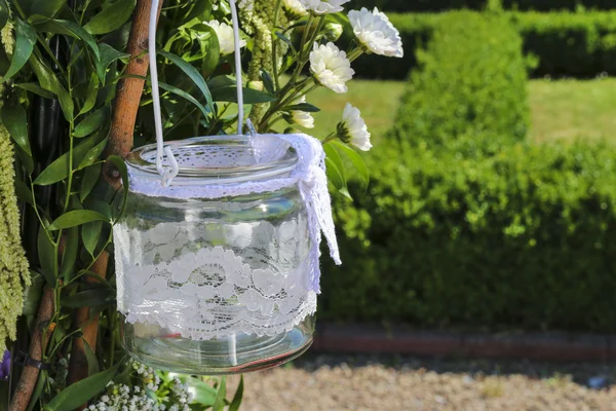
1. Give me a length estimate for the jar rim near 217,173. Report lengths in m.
around 0.079m
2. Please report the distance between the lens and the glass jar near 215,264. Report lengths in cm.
around 60.3cm
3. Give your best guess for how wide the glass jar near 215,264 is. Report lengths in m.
around 0.092m
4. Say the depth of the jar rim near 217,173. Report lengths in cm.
around 58.1cm
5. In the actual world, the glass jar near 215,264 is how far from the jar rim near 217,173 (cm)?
around 4.8cm
